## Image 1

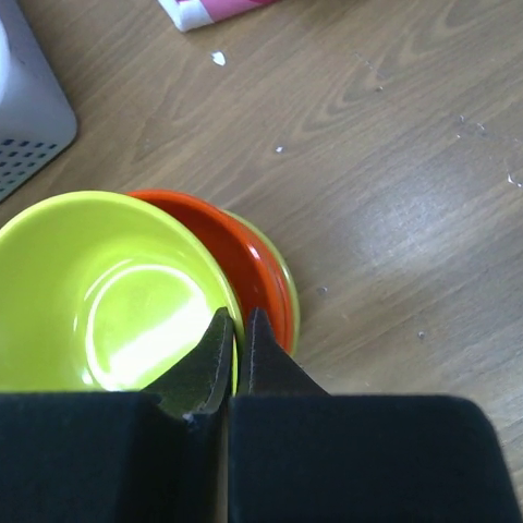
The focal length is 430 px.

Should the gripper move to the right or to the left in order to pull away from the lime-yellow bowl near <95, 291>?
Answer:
Right.
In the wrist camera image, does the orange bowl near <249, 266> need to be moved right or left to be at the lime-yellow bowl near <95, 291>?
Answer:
Left.
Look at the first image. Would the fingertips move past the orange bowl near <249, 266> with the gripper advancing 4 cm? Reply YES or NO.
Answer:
YES.
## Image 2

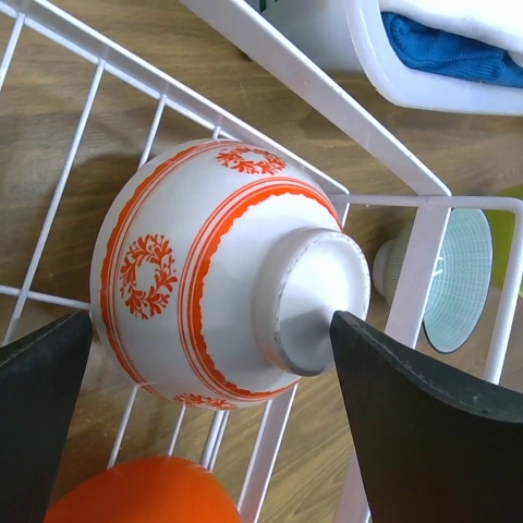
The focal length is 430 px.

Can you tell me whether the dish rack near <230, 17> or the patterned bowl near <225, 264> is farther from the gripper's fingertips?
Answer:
The dish rack.
